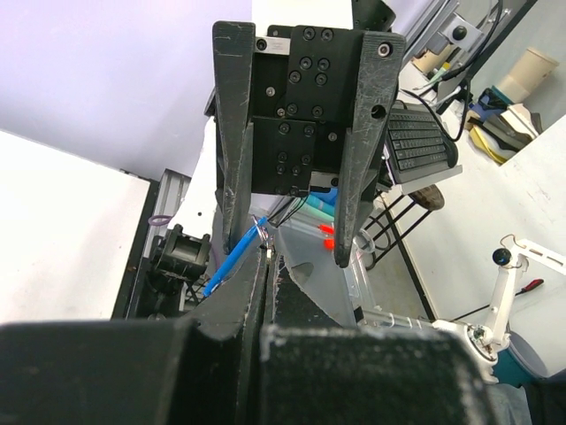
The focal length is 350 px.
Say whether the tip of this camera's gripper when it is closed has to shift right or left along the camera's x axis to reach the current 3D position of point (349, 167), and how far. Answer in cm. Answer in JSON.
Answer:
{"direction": "right", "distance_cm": 3.8}

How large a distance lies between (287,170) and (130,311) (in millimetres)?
465

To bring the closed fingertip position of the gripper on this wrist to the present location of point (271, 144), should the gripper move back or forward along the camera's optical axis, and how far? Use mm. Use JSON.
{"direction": "forward", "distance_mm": 61}

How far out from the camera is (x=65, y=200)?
2.093 feet

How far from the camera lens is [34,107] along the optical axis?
68.8 cm

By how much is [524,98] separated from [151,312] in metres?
2.91

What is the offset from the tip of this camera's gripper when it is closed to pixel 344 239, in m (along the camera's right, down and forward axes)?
(0.034, -0.007, 0.009)

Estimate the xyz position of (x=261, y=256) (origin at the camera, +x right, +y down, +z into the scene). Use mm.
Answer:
(-7, 15, 131)

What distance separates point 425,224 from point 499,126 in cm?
84.5

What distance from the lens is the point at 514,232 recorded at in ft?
6.86

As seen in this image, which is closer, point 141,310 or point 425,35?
point 141,310

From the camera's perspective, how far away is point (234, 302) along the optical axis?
0.09 meters

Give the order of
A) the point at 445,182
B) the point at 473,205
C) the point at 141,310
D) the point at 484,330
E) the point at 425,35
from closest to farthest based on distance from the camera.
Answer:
the point at 141,310 < the point at 425,35 < the point at 484,330 < the point at 473,205 < the point at 445,182

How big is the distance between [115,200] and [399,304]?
207.6 cm

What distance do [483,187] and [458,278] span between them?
645 millimetres

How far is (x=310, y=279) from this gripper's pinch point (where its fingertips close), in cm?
71.4

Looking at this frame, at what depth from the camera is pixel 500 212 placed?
2.21 meters

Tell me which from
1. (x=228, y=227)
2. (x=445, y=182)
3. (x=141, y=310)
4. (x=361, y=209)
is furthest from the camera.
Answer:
(x=445, y=182)

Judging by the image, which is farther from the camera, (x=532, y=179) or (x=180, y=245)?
(x=532, y=179)

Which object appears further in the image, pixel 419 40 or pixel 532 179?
pixel 532 179

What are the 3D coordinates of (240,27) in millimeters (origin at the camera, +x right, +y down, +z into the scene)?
(-21, -95, 175)

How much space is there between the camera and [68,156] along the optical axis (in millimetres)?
707

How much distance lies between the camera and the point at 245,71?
6.95 inches

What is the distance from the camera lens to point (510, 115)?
2382 mm

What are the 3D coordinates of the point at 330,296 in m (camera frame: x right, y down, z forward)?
(0.119, 0.193, 0.843)

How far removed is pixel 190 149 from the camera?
0.79 meters

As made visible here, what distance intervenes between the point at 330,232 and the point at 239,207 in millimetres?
860
